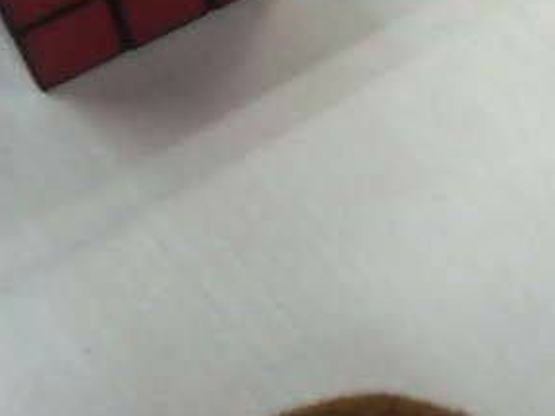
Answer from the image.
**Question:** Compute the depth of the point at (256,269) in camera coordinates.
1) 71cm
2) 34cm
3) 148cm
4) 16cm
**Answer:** 4) 16cm

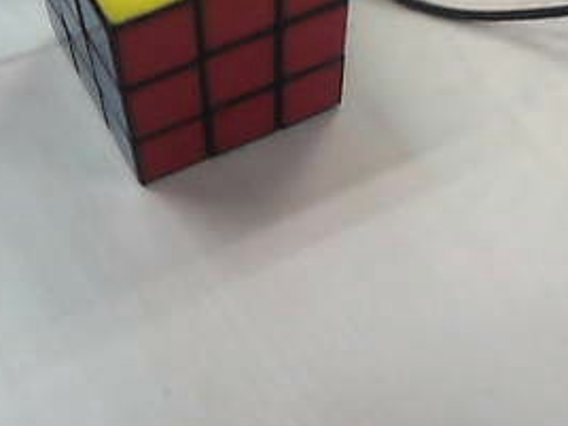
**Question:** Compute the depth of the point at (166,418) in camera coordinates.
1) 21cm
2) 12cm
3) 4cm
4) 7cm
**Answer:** 1) 21cm

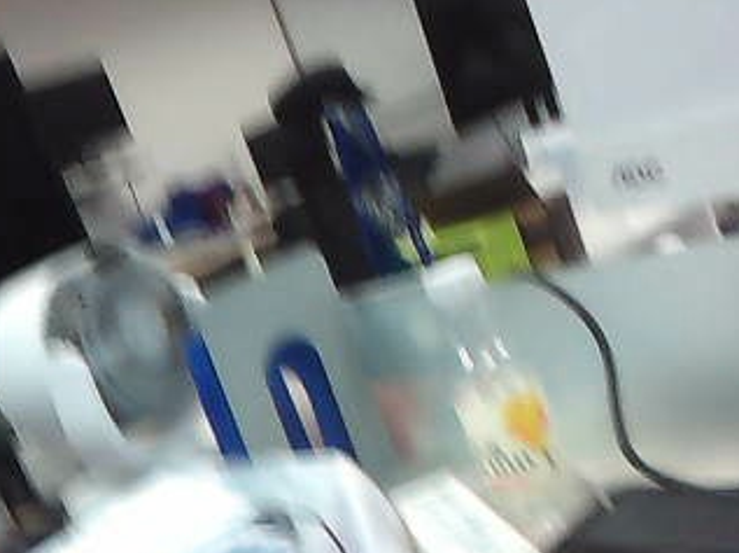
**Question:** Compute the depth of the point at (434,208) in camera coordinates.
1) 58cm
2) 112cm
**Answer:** 2) 112cm

